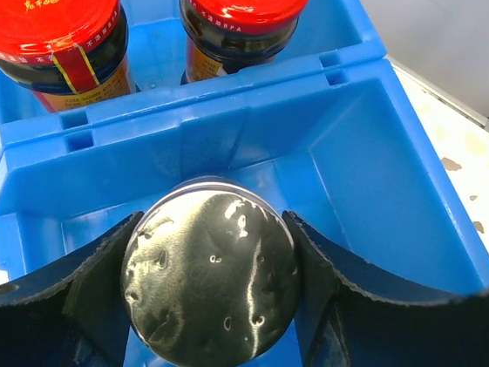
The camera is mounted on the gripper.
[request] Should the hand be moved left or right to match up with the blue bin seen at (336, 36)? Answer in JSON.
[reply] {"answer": "right"}
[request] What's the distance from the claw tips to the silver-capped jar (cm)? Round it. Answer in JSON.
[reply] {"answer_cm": 5}
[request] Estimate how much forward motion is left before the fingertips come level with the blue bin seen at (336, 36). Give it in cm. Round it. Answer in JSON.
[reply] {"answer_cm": 12}
